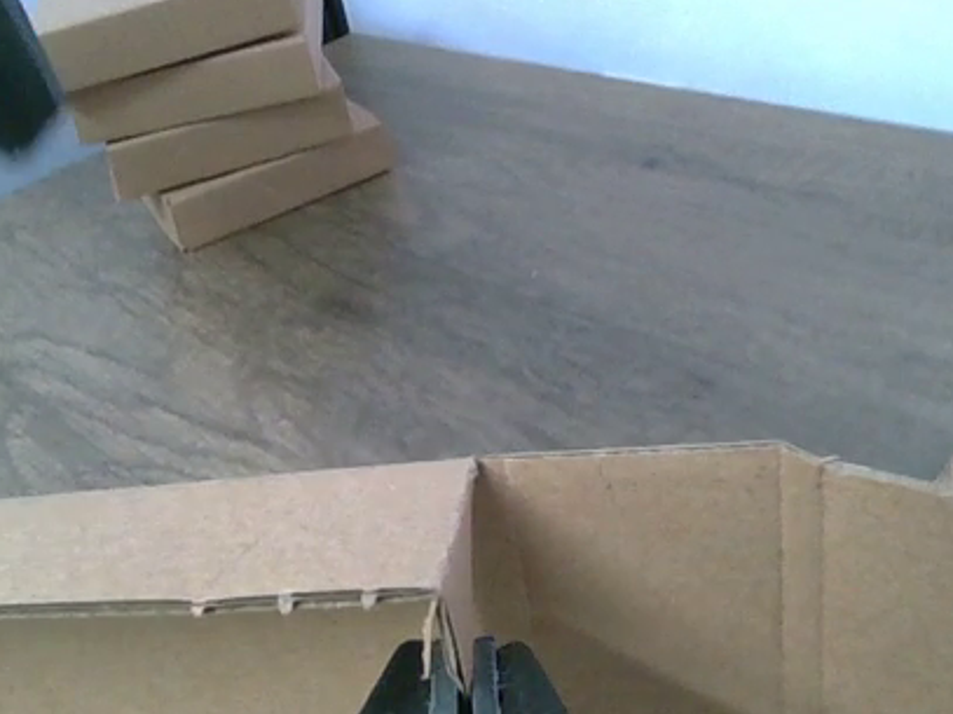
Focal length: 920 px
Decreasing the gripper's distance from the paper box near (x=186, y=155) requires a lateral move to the left.
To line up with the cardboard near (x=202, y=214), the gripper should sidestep left.
